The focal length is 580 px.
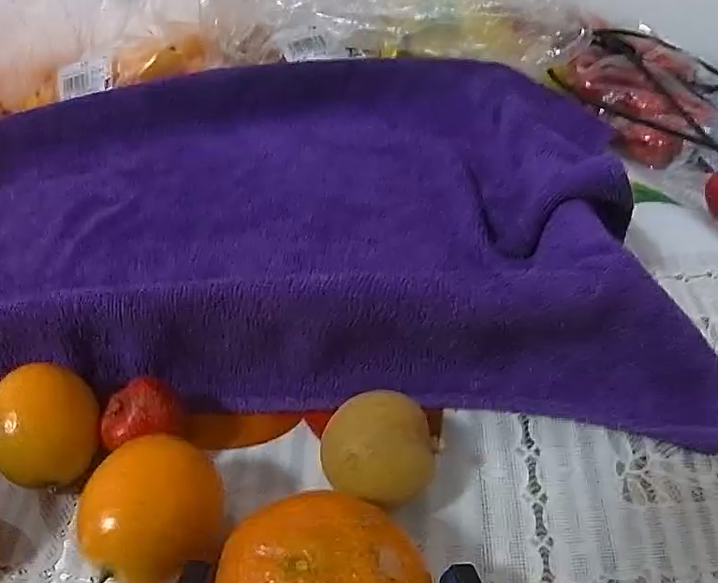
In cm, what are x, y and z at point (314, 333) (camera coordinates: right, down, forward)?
(-1.1, 1.0, 14.4)

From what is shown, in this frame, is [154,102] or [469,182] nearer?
[469,182]

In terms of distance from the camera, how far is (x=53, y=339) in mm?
146

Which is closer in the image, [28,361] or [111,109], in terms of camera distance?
[28,361]

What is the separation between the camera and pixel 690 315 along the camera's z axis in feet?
0.613

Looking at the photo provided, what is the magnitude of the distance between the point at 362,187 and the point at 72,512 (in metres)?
0.172

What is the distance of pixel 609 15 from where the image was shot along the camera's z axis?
42.9 cm

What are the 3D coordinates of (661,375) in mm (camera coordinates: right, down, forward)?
(83, 19, 142)

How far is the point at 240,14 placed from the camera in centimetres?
31.3

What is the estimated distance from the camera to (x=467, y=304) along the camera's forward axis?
13.8 cm

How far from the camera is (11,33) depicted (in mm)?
301

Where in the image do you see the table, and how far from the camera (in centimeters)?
(598, 507), 12.9 centimeters

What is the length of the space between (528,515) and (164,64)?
0.352 metres

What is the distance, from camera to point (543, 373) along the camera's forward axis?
0.475 ft

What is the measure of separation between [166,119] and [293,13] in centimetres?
9.5

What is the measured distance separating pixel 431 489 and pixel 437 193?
13.4 cm

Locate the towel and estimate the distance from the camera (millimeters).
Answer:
(242, 245), 216 millimeters

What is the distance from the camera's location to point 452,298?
5.43 inches

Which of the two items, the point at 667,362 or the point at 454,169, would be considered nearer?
the point at 667,362
